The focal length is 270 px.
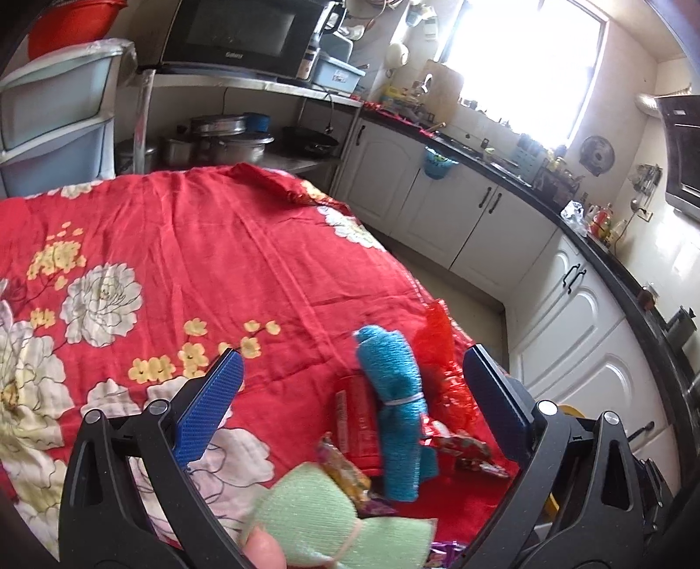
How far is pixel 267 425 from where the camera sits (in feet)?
0.61

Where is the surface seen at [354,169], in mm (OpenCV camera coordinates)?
(26, -633, 1472)

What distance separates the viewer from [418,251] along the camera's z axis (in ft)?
5.14

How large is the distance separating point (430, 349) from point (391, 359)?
6.0cm

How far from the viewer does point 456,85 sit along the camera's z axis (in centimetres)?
140.1

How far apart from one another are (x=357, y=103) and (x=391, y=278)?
121.3cm

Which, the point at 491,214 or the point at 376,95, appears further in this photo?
the point at 376,95

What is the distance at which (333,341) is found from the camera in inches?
10.82

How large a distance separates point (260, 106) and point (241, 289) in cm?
125.9

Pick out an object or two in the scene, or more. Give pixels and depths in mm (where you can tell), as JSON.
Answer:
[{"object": "small candy wrapper", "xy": [345, 470], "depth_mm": 153}, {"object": "rolled blue cloth", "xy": [400, 415], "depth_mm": 193}, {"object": "rolled green cloth", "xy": [333, 521]}]

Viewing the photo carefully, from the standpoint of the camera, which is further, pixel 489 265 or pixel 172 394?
pixel 489 265

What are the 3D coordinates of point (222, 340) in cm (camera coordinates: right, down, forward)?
(-11.8, 5.7, 22.6)

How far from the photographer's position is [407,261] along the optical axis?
5.282 feet

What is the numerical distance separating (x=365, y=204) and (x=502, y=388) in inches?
61.17

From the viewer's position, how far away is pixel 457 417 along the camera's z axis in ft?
0.68

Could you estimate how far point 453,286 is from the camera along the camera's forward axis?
1565 millimetres

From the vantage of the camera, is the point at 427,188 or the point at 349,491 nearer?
the point at 349,491

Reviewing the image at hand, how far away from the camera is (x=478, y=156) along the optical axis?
141.9cm
